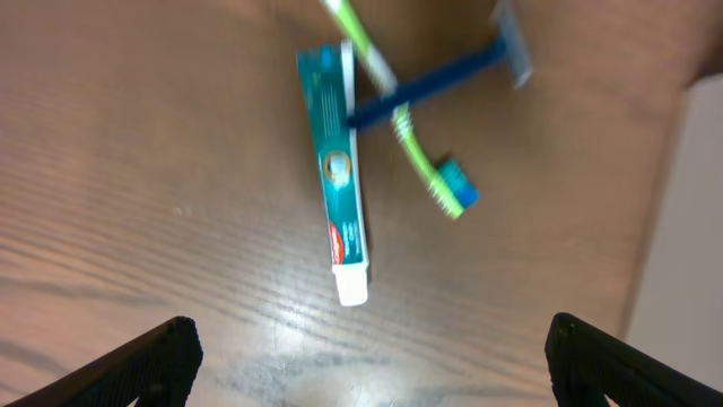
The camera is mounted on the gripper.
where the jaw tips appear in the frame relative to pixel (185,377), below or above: above
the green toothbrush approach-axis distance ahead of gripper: 0.126 metres
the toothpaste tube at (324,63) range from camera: 0.213 metres
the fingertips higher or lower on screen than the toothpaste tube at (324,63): lower
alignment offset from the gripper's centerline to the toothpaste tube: left by 0.022 metres, up by 0.052 metres
